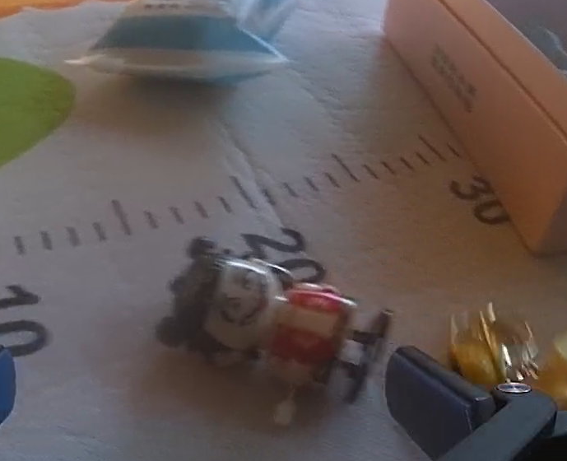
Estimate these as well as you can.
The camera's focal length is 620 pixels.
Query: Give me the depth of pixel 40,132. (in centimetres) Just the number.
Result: 25.8
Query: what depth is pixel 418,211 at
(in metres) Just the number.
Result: 0.254
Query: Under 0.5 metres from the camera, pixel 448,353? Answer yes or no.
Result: Yes.
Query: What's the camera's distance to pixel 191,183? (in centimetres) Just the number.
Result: 24.8
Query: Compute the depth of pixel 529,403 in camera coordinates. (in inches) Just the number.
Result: 3.7
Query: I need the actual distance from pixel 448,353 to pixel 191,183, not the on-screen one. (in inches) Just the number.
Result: 4.8
